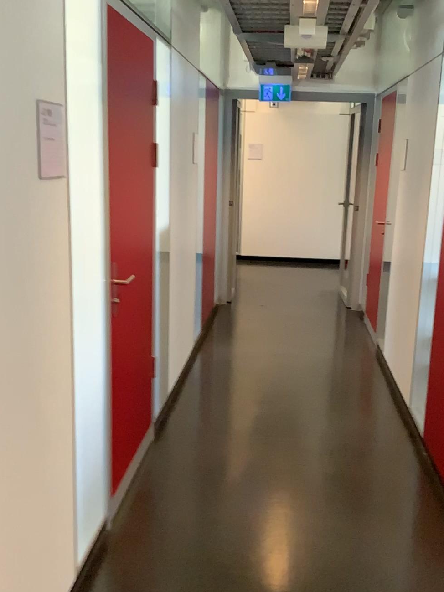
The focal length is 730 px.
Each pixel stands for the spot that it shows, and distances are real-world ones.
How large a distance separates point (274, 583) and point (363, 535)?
0.55 meters

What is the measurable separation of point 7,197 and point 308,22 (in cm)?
227

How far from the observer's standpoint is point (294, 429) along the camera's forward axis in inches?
168

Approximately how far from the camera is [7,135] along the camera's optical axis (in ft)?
5.94

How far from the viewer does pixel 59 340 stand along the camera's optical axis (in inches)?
89.7

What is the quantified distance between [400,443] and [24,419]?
267 cm

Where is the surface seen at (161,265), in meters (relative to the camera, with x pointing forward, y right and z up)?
(3.98, -0.33, 0.17)

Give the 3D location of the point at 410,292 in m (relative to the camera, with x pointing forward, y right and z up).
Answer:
(4.73, 1.24, 0.02)

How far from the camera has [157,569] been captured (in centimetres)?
280

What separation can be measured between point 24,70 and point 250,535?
207cm

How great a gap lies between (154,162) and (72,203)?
129 centimetres

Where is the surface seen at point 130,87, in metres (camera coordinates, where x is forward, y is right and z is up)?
(3.26, -0.40, 0.92)

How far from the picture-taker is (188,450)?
3.96 metres

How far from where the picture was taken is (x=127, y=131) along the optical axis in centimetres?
322

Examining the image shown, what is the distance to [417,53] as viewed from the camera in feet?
15.7

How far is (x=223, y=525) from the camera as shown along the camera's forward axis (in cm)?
315

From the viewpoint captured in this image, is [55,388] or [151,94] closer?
[55,388]

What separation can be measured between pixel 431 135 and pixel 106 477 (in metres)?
2.78

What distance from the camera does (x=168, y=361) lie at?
437 cm
